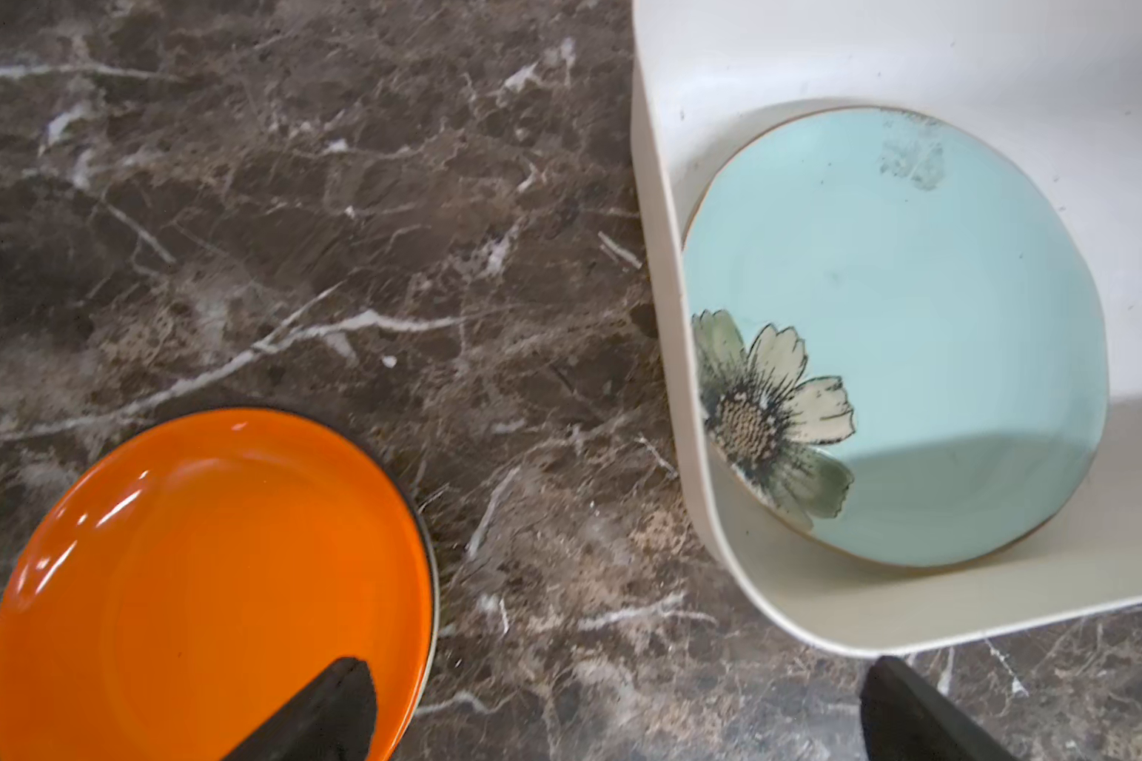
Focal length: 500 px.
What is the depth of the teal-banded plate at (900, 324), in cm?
21.3
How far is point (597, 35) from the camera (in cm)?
26.3
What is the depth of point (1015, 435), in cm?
21.9
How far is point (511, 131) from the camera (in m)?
0.25
